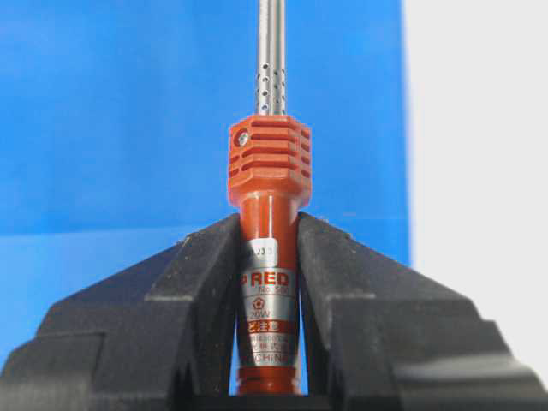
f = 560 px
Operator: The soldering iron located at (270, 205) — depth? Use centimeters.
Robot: The depth is 14.8 centimeters.
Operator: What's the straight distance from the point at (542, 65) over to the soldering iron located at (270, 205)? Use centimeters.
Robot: approx 16.4 centimeters
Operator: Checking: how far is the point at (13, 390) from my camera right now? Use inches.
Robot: Approximately 2.6 inches.
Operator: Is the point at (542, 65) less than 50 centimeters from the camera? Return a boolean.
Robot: true
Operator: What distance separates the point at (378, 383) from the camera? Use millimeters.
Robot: Maybe 68 millimeters.
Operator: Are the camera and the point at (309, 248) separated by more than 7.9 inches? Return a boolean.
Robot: false
